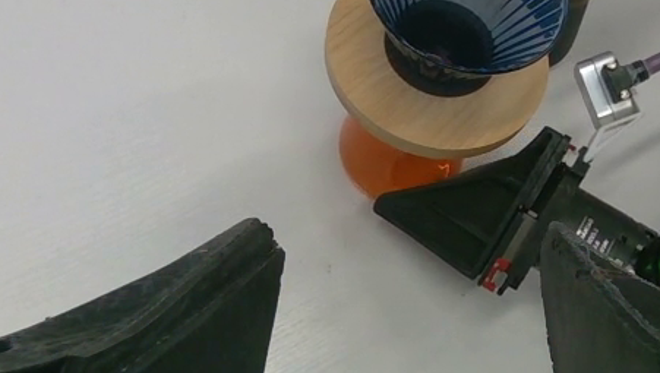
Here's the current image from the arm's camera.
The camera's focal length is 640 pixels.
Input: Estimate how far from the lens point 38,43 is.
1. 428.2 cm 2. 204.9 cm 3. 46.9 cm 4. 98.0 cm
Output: 3. 46.9 cm
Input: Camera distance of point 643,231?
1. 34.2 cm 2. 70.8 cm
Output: 1. 34.2 cm
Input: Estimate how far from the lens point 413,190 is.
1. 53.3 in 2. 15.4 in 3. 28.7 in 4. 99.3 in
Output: 2. 15.4 in
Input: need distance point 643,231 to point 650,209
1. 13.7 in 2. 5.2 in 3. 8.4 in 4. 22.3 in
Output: 2. 5.2 in
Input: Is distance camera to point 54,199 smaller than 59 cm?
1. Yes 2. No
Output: 1. Yes
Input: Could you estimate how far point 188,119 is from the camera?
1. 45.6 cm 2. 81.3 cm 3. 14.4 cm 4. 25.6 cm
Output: 1. 45.6 cm
